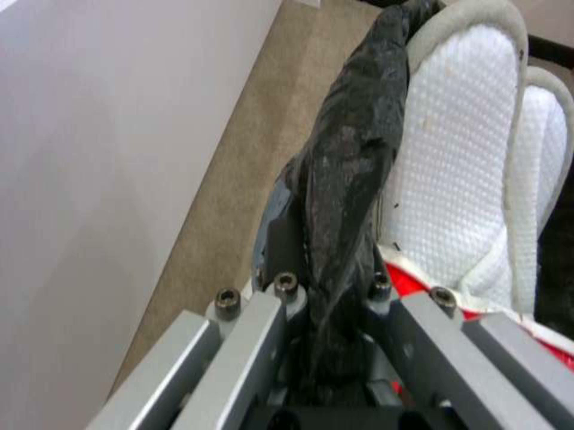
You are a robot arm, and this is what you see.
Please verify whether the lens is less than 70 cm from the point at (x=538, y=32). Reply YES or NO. NO.
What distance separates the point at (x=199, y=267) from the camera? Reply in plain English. I'd estimate 58.6 cm.
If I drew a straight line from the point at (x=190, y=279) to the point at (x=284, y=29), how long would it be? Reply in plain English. Close to 72.9 cm.
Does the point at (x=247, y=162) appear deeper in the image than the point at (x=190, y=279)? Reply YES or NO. YES.
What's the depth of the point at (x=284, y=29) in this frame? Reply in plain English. Close to 99.8 cm.
